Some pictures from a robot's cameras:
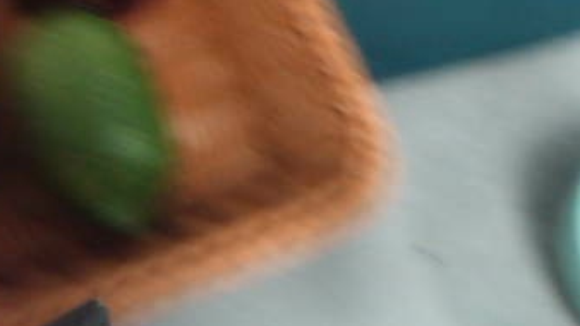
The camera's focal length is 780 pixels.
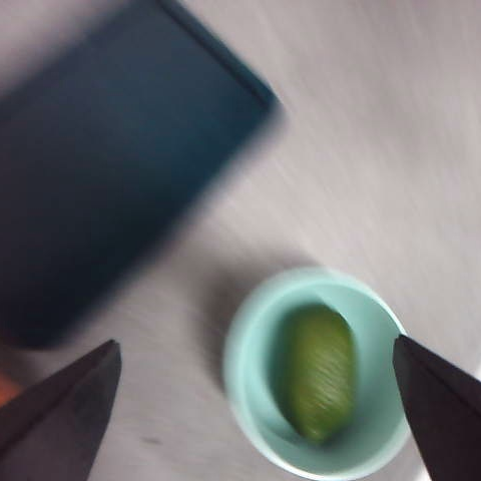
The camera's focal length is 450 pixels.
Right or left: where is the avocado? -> right
